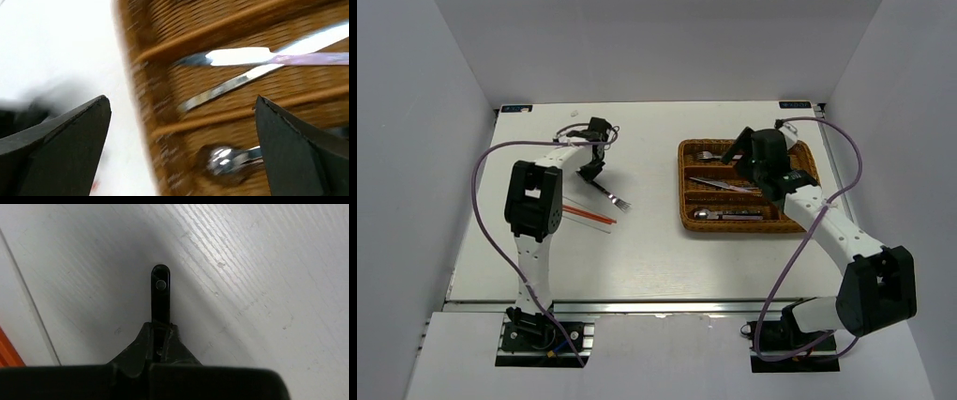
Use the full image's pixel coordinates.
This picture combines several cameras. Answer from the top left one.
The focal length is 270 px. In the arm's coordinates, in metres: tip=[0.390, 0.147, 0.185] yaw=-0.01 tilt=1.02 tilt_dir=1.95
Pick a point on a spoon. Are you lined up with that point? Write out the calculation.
Spoon: pixel (225, 161)
Going straight down, the gripper lands at: (266, 92)
Gap right in the image ≈ -0.045 m
Gap up in the image ≈ -0.079 m
Image right, in the arm's axes = (cos(yaw), sin(yaw)) = (cos(-0.01), sin(-0.01)) = (1.000, -0.010)
Image up, in the arm's axes = (-sin(yaw), cos(yaw)) = (0.010, 1.000)
Move = gap right × image right + gap up × image up = -0.045 × (1.000, -0.010) + (-0.079) × (0.010, 1.000) = (-0.046, -0.079) m
Goal = tip + move = (0.390, 0.147) + (-0.046, -0.079) = (0.344, 0.068) m
Distance to move = √((-0.046)² + (-0.079)²) = 0.091 m
Lined up (within 0.02 m)? 0.091 ≥ 0.02, so no
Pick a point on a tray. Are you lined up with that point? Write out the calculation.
Tray: pixel (133, 35)
Going straight down, the gripper lands at: (266, 92)
Gap right in the image ≈ -0.146 m
Gap up in the image ≈ 0.065 m
Image right, in the arm's axes = (cos(yaw), sin(yaw)) = (cos(-0.01), sin(-0.01)) = (1.000, -0.010)
Image up, in the arm's axes = (-sin(yaw), cos(yaw)) = (0.010, 1.000)
Move = gap right × image right + gap up × image up = -0.146 × (1.000, -0.010) + 0.065 × (0.010, 1.000) = (-0.145, 0.066) m
Goal = tip + move = (0.390, 0.147) + (-0.145, 0.066) = (0.245, 0.213) m
Distance to move = √((-0.145)² + 0.066²) = 0.159 m
Lined up (within 0.02 m)? 0.159 ≥ 0.02, so no
